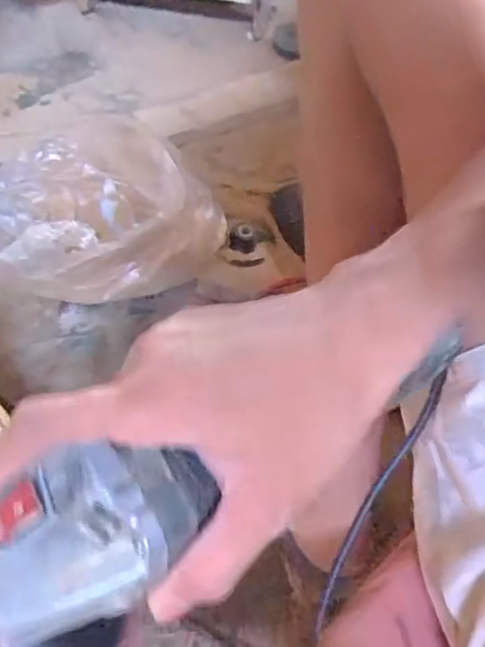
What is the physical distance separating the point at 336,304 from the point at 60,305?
54.4 cm

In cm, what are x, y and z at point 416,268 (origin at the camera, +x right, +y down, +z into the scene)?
(7.0, -2.3, 26.7)

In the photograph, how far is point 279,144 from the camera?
97.9 centimetres

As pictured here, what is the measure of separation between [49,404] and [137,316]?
511mm

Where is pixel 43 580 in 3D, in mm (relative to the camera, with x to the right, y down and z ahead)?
(-75, 96, 233)

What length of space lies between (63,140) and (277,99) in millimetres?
356

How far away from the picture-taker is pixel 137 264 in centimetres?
74.6

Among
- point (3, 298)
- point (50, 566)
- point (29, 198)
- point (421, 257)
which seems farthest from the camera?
point (29, 198)

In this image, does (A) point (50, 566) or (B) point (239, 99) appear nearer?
(A) point (50, 566)

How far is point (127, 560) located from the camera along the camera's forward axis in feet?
0.78

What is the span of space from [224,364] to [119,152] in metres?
0.65

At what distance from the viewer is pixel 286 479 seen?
0.797 feet

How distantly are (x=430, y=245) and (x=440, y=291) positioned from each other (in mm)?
23

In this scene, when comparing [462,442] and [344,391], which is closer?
[344,391]

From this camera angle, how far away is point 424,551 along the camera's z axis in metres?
0.45

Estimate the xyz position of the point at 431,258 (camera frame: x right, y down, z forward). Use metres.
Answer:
(0.078, -0.028, 0.273)

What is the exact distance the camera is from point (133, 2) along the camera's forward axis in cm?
111.3

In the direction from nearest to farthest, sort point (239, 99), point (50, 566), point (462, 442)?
point (50, 566)
point (462, 442)
point (239, 99)

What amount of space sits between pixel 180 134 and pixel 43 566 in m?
0.80

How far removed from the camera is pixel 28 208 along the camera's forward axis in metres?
0.80

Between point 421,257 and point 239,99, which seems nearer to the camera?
point 421,257

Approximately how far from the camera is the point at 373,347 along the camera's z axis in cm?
25.3

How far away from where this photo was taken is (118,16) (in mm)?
1132
